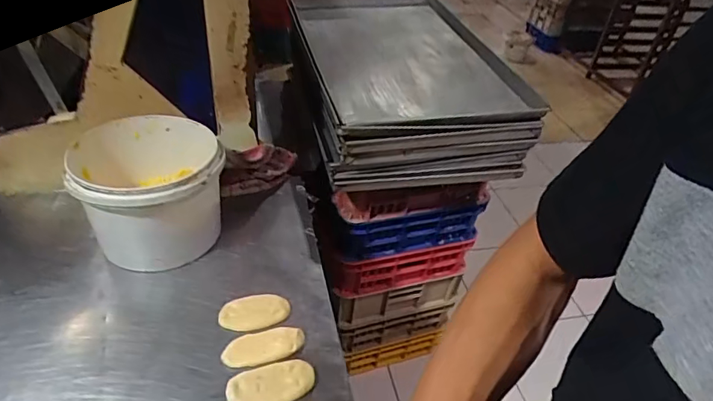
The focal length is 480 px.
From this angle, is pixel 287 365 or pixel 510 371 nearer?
pixel 510 371

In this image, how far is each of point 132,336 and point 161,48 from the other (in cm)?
46.5

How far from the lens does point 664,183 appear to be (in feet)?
0.86

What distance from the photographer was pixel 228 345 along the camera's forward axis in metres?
0.65

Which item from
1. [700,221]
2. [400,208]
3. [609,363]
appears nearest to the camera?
[700,221]

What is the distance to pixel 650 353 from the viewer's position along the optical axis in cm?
26.4

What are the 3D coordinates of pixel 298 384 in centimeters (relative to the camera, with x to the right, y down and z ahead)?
(-7.4, 23.6, 61.9)

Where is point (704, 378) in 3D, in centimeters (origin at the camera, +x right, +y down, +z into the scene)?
(17.1, 8.7, 23.8)

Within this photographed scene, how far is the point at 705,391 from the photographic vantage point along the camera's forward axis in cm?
23.6

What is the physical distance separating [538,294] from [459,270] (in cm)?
99.4

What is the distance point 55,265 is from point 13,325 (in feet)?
0.38

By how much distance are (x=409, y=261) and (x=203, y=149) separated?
2.219 feet

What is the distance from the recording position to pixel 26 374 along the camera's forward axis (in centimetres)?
61.5

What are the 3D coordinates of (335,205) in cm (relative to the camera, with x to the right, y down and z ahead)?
(-4.8, 1.0, 112.0)

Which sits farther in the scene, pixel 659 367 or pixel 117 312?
pixel 117 312

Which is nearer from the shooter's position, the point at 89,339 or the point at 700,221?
the point at 700,221

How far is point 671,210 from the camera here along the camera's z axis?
265 millimetres

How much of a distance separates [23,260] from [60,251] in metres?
0.05

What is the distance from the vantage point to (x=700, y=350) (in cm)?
24.2

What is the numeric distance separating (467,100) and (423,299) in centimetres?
58.5

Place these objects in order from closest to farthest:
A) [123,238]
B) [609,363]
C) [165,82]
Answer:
[609,363] → [123,238] → [165,82]

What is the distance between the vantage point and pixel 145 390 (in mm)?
610

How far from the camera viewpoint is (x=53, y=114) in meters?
0.84
